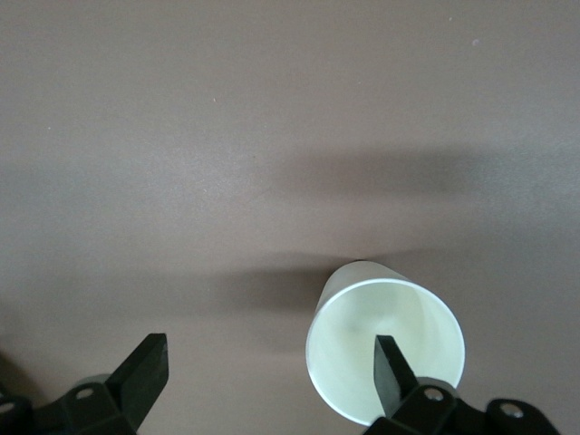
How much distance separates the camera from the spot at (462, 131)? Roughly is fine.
24 cm.
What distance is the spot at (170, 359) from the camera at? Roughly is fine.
27 cm.
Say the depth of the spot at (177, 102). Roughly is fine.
24 cm.
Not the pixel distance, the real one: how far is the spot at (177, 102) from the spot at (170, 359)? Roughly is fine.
19 cm.
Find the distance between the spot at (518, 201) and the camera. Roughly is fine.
24 cm.
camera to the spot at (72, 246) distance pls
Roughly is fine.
26 cm.
